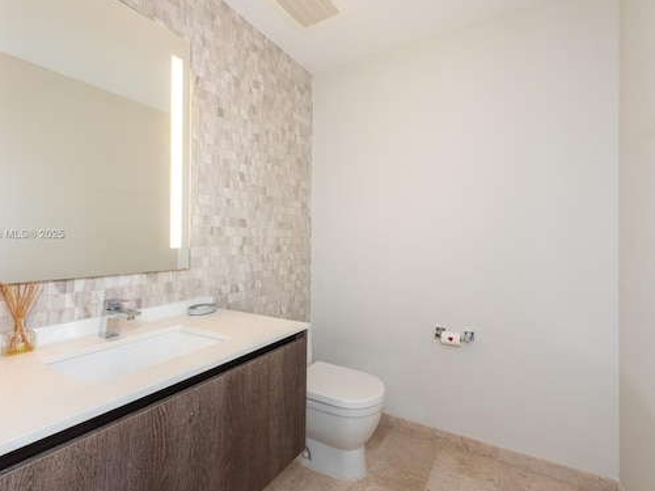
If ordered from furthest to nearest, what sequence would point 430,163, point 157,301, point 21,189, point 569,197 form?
point 430,163, point 569,197, point 157,301, point 21,189

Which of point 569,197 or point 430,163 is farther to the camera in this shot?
point 430,163

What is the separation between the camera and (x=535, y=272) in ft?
5.91

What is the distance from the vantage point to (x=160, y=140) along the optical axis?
1.44m

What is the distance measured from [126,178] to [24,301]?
0.55 m

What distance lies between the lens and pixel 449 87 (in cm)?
199

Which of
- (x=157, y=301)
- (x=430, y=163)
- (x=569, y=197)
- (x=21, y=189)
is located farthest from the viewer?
(x=430, y=163)

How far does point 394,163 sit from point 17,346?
1.99m

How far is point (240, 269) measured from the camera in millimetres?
1861

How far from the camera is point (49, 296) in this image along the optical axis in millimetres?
1117

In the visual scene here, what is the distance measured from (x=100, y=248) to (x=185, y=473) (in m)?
0.84

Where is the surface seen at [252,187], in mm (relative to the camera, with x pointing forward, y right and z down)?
(1931, -441, -337)

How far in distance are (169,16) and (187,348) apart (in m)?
1.45

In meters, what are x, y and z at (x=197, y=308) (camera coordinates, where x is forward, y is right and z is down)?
(1.54, -0.60, 0.29)

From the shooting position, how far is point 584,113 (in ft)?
5.51

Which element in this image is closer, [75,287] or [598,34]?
[75,287]

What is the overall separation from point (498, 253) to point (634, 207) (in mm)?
593

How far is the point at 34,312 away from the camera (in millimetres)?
1082

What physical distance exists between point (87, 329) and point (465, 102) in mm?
2144

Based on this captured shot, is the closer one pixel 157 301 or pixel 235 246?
pixel 157 301

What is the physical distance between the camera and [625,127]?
5.01 ft

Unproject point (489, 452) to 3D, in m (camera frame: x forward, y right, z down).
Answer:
(1.92, 0.88, 1.13)

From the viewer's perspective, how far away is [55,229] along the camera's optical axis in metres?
1.12
